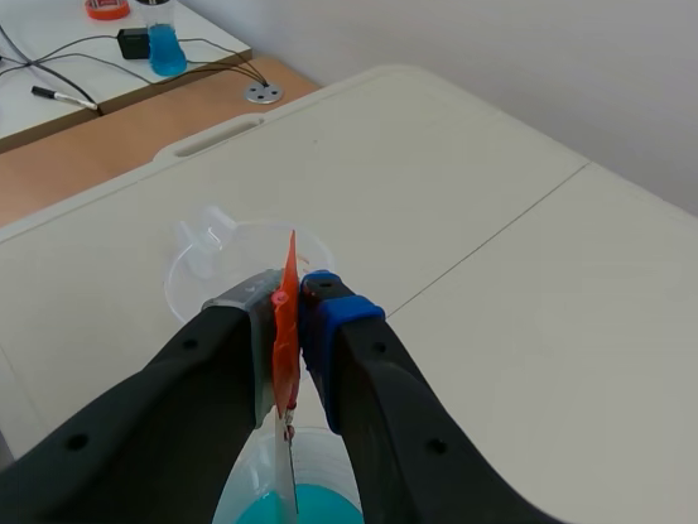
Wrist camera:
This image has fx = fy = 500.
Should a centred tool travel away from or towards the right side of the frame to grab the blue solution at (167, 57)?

away from

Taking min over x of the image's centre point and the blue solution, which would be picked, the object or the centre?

the object

